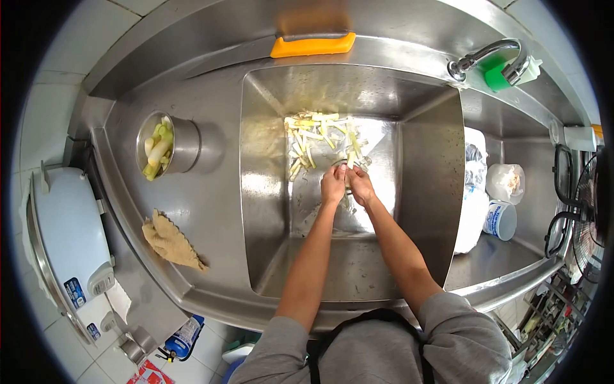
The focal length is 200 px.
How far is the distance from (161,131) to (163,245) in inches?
10.51

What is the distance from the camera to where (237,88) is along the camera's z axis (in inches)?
11.54

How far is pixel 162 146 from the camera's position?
0.231 m

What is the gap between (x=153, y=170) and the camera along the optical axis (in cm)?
23.2

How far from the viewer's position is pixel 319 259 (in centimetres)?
35.1

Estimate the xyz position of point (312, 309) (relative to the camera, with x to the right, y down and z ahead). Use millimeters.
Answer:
(3, 182, 279)

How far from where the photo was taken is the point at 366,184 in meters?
0.458

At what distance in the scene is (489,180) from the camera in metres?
0.550

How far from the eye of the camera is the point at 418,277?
294 millimetres

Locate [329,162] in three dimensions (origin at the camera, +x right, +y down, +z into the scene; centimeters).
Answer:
(6.5, -11.6, 66.6)

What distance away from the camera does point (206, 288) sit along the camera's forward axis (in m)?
0.373

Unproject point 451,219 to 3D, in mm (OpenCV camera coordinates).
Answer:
(293, 47, 329)

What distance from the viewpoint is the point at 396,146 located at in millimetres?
617

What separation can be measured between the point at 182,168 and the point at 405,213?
2.103 feet

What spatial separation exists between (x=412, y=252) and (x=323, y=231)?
0.185 meters
